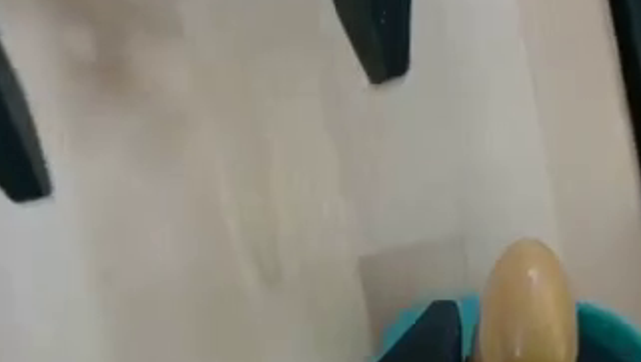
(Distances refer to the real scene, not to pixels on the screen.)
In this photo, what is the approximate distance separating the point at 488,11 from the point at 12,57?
0.197 m

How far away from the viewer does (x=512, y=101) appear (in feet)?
0.977

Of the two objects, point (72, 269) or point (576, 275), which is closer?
point (72, 269)

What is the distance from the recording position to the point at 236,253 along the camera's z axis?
0.269 m

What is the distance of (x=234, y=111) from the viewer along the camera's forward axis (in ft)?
0.895

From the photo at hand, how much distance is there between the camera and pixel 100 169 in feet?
0.859

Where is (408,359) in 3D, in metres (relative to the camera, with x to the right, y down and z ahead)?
(0.011, 0.022, 0.079)

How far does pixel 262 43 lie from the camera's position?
0.908 ft

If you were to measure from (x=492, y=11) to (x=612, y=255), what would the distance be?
0.134 m

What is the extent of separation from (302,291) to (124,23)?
0.126 meters

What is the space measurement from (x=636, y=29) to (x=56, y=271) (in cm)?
28.1

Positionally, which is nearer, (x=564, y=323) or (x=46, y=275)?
(x=564, y=323)

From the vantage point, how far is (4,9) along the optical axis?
0.259m

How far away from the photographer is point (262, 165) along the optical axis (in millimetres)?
274

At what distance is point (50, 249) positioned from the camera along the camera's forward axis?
25.7 centimetres

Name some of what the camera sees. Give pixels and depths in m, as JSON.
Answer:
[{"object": "orange-handled spoon", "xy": [522, 341], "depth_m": 0.072}]

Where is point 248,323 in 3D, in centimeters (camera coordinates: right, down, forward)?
(-2.8, 5.8, 26.9)

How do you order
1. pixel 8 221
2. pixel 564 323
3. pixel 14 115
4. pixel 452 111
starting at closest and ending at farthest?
pixel 564 323 → pixel 14 115 → pixel 8 221 → pixel 452 111
